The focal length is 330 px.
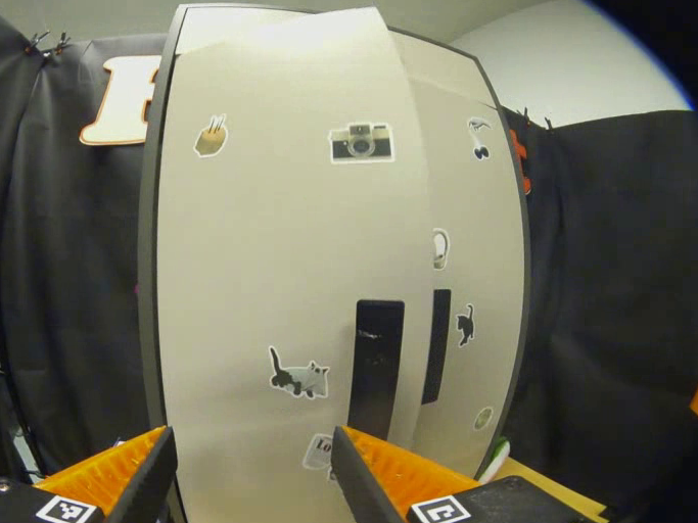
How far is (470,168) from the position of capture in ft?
1.31

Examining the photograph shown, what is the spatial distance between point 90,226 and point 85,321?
0.764 ft

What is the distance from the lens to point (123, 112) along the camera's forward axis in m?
0.51

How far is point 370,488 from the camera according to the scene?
0.09 m

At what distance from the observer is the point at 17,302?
0.39 m

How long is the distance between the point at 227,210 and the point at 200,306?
10.1cm

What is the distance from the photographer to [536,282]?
2.542 feet

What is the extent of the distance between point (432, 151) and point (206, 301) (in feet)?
1.05

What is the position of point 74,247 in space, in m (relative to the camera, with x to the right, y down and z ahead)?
(-0.549, -0.048, 0.492)

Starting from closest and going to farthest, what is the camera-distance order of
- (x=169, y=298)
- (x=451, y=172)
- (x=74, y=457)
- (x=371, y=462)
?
(x=371, y=462) < (x=169, y=298) < (x=451, y=172) < (x=74, y=457)

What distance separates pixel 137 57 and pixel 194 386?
2.704ft

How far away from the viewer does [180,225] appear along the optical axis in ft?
0.89

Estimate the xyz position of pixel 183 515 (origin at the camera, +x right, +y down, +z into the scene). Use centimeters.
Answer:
(-18.5, 37.9, 26.1)

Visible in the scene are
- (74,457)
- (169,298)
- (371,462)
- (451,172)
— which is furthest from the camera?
(74,457)

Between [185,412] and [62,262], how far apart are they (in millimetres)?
505

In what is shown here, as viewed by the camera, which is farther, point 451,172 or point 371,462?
point 451,172

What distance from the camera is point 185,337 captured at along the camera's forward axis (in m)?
0.26

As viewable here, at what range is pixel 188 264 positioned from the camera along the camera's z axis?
267 millimetres

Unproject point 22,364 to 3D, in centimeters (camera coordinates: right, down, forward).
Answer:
(-65.3, 23.4, 38.5)

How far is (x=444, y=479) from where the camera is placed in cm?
9.1

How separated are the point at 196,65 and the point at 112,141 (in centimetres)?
38.7

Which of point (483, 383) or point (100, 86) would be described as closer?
point (483, 383)

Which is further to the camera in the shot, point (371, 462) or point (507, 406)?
point (507, 406)
